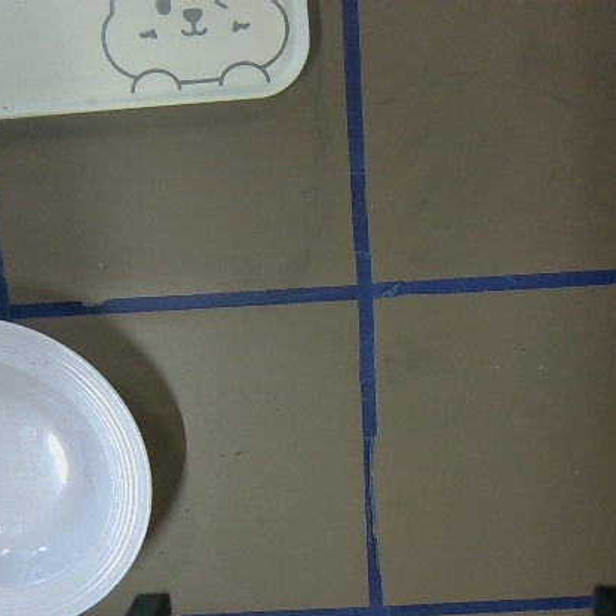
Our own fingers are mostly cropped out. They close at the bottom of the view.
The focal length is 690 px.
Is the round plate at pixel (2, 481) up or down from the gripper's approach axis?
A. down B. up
A
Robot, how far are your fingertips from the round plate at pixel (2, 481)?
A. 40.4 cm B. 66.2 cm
A
